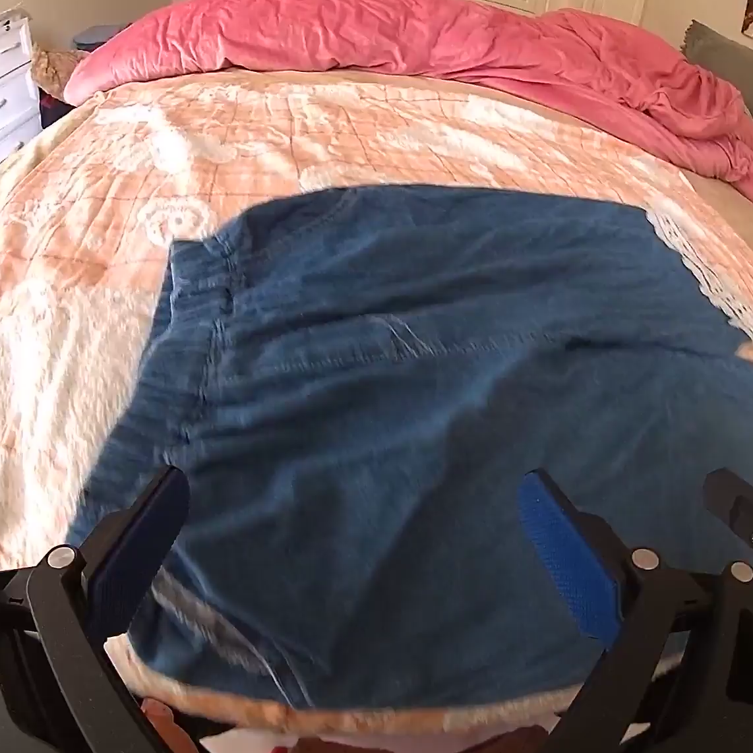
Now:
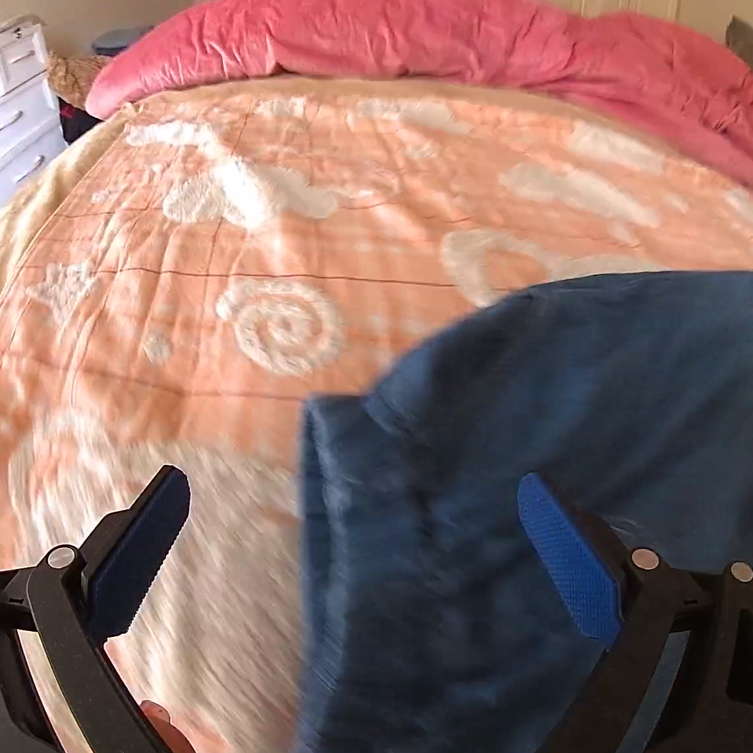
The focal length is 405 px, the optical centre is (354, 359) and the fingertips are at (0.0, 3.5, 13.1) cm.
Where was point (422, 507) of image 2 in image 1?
[227, 296]
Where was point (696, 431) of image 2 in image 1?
[496, 282]
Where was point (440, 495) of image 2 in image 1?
[240, 290]
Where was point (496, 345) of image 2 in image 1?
[306, 216]
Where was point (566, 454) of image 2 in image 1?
[343, 274]
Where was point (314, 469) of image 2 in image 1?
[168, 286]
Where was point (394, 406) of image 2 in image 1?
[220, 240]
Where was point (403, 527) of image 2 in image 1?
[212, 305]
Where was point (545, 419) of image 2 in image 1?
[333, 256]
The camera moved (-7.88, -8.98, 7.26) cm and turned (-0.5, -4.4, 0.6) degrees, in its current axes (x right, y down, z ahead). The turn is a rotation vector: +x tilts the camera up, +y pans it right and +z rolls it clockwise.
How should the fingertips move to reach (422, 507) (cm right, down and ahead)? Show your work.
Same point in image 1: (227, 296)
Lens distortion: small
With the camera's turn undone = (227, 296) rotated by (0.5, 4.4, -0.6) degrees = (260, 295)
Disparity in y = 295 - 507 = -212 px
Pixels from centre = 295 - 359 = -64 px
Depth = (focal length * move down - pixels from centre * move ahead) / disparity = (405 * (-8.98) - (-64) * 7.26) / (-212) = (-3636.9 - (-464.64)) / (-212) = -3172.26 / (-212) = 15.0 cm
Right of the camera ≈ 2.7 cm
Down from the camera ≈ 5.8 cm
From the fingertips = (right, down, depth) - fingertips = (2.7, 5.8, 15.0) - (0.0, 3.5, 13.1) = (2.7, 2.3, 1.9) cm
If I closed now, would that point be between the fingertips? no
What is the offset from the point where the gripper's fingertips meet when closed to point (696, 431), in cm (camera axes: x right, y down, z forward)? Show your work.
Same point in image 1: (496, 282)
Lens distortion: too large to triangulate
Depth ≈ 15.8 cm
Right of the camera ≈ 18.5 cm
Down from the camera ≈ 3.9 cm
From the fingertips = (right, down, depth) - fingertips = (18.5, 3.9, 15.8) - (0.0, 3.5, 13.1) = (18.5, 0.4, 2.7) cm
If I closed now, would that point be between the fingertips? no
